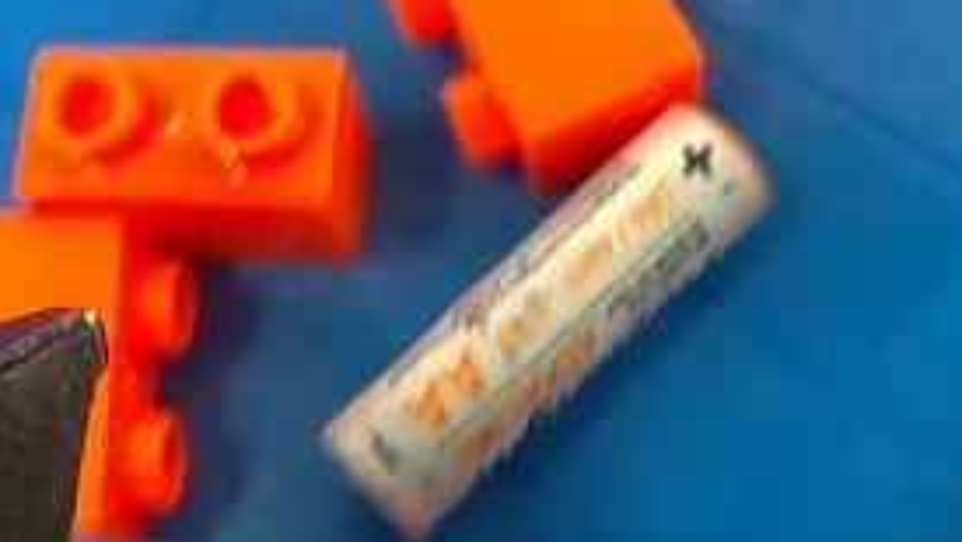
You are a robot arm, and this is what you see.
Give an estimate of the overall length of the battery. 49 mm, roughly.
